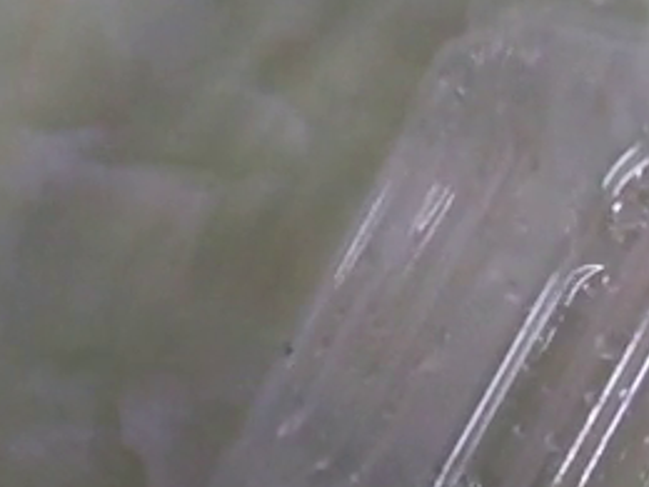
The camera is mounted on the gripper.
**Question:** distance camera pixel 545,21
a) 5.1 inches
b) 2.8 inches
**Answer:** a

**Question:** Quick one: depth of the blue-label bottle seen at 627,460?
a) 2.9 inches
b) 8.0 inches
c) 4.9 inches
d) 1.8 inches
**Answer:** c

**Question:** Estimate the camera's range to pixel 495,158.
a) 5.1 inches
b) 9.5 inches
c) 17.8 inches
d) 2.7 inches
**Answer:** a

**Question:** What's the range from the camera to pixel 620,196?
a) 2.6 inches
b) 9.8 inches
c) 1.3 inches
d) 5.0 inches
**Answer:** d

**Question:** How far is pixel 280,483 from where the picture was taken?
a) 9.0 inches
b) 16.4 inches
c) 5.0 inches
d) 2.8 inches
**Answer:** c

